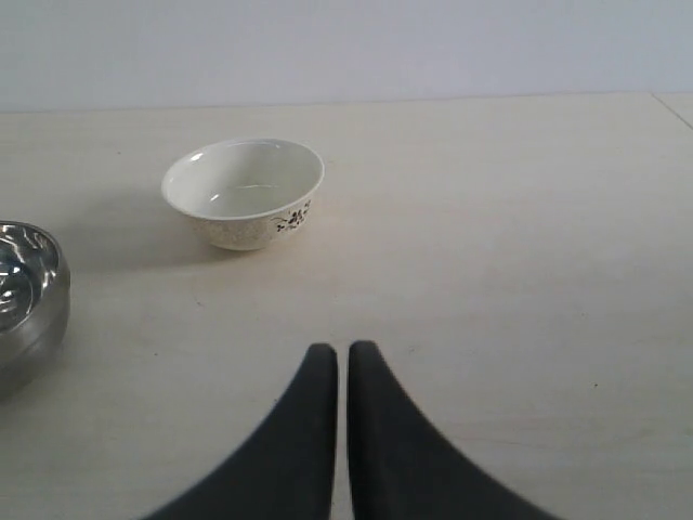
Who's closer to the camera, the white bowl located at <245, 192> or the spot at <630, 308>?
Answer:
spot at <630, 308>
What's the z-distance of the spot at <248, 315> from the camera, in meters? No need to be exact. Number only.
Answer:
0.37
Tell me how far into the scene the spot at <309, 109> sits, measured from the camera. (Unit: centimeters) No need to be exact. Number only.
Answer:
66
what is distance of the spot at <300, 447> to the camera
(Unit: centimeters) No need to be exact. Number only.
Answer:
8
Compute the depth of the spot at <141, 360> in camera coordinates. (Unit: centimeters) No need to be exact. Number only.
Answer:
34
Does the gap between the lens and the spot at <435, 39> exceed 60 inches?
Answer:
no
